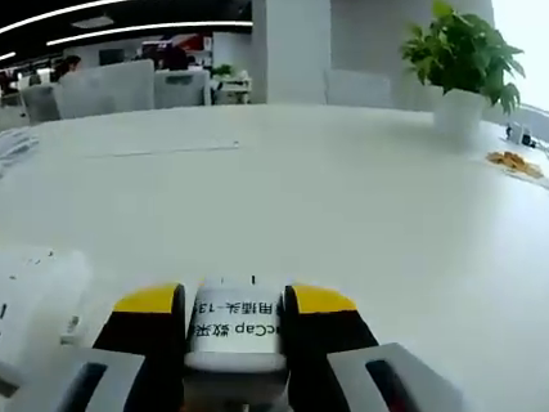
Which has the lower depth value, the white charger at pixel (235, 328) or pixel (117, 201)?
The white charger at pixel (235, 328) sits closer.
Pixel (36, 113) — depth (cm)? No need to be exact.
Somewhere near 132 centimetres.
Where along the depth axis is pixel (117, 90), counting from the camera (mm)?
Close to 930 millimetres.
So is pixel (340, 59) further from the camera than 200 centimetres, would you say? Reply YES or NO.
YES.
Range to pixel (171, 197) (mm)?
Approximately 251 millimetres.
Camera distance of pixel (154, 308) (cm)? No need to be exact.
I'd say 8 centimetres.
